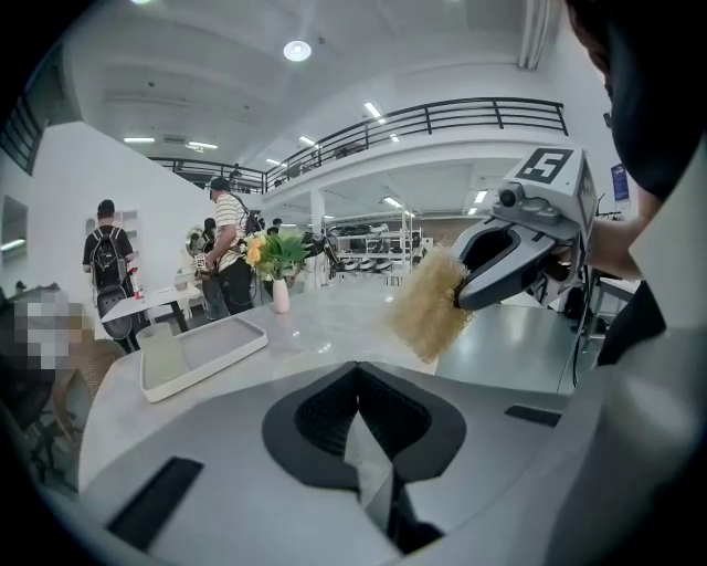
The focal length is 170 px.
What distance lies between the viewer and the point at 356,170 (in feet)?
10.201

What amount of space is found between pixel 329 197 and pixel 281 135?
7.531 ft

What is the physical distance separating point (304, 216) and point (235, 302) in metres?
4.543

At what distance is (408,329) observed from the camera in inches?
5.29

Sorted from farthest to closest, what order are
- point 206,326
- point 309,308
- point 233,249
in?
point 233,249, point 309,308, point 206,326

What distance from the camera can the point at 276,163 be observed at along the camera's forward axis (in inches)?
174.09

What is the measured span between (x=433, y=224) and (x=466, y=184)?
60.48 inches

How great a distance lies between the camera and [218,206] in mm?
954

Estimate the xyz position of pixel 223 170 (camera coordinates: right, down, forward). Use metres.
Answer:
(-3.949, -3.362, 3.731)

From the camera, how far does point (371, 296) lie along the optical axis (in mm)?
757

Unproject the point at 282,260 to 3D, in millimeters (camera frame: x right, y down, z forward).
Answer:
(-242, -71, 535)

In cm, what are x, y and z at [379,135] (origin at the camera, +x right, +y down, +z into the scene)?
(53.7, -308.7, 283.6)

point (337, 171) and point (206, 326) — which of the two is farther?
point (337, 171)

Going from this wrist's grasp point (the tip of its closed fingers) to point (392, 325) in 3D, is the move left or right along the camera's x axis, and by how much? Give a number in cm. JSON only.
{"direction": "right", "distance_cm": 2.5}

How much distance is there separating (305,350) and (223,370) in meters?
0.189

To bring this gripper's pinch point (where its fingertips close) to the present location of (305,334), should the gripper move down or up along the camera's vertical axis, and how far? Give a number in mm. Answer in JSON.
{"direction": "down", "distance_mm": 94}

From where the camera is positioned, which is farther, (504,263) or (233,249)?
(233,249)

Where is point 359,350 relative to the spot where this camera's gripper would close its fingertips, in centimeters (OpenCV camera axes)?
(0.5, 10.7, 25.7)

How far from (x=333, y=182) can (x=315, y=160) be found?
48.56 inches

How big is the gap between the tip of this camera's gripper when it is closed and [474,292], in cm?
9.6

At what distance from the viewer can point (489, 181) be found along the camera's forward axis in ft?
9.027

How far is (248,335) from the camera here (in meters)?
0.409

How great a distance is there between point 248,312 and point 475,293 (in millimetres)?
720

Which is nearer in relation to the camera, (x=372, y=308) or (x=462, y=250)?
(x=462, y=250)

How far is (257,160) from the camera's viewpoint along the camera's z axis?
4.327 metres

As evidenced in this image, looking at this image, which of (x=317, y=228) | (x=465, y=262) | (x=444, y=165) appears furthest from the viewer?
(x=317, y=228)

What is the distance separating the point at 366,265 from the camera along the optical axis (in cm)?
348.3
